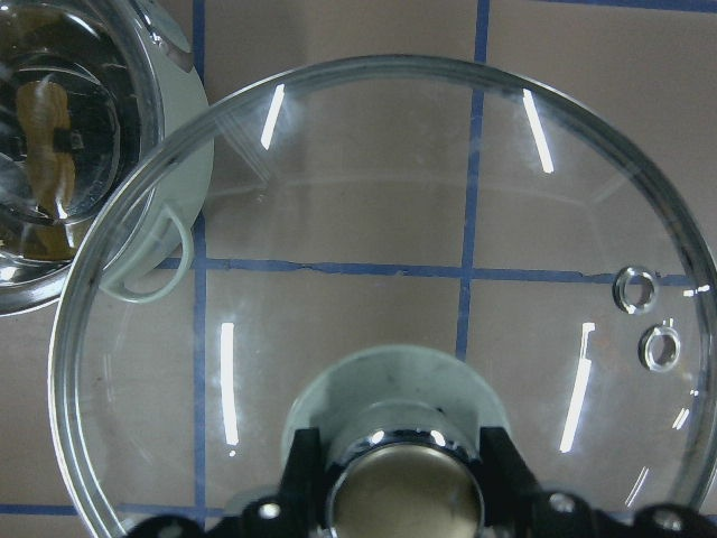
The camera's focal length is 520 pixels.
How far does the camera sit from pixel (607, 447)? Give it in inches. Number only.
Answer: 17.4
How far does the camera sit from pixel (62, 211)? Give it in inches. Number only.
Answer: 16.0
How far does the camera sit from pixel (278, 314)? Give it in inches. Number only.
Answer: 18.5
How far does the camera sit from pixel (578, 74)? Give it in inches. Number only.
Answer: 17.7
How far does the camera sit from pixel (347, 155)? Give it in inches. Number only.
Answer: 17.3
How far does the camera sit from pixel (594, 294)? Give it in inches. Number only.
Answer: 18.6
